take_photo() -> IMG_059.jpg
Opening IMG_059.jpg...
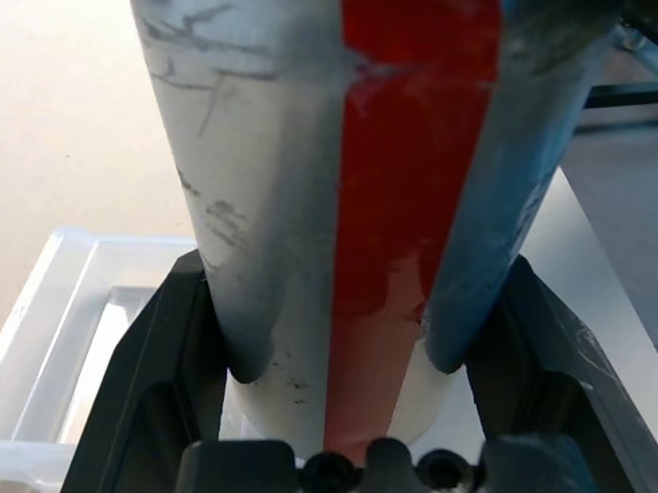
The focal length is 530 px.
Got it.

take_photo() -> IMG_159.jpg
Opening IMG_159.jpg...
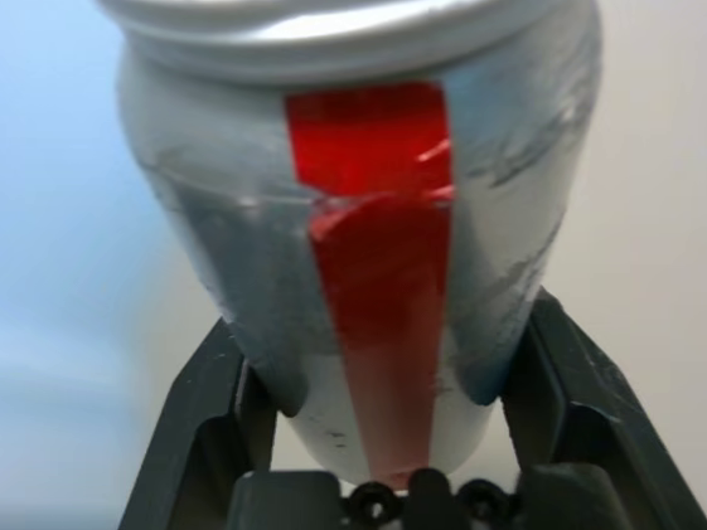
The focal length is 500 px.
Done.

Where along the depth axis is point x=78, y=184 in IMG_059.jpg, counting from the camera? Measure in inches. roughly 11.4 inches
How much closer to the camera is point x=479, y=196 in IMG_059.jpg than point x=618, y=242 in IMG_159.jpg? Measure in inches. 6.6 inches
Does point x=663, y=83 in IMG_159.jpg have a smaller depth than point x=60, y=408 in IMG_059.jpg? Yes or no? no
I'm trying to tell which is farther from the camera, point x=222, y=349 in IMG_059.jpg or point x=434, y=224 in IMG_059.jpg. point x=222, y=349 in IMG_059.jpg
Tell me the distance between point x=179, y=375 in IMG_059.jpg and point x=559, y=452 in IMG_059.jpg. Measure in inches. roughly 2.1 inches
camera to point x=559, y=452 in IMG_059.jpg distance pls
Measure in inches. roughly 2.5 inches
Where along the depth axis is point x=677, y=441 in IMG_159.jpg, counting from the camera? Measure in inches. roughly 7.2 inches
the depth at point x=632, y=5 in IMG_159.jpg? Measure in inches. roughly 10.8 inches
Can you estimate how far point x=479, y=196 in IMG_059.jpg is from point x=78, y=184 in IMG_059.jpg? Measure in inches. roughly 11.0 inches
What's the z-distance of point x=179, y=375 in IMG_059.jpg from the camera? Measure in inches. roughly 3.2 inches
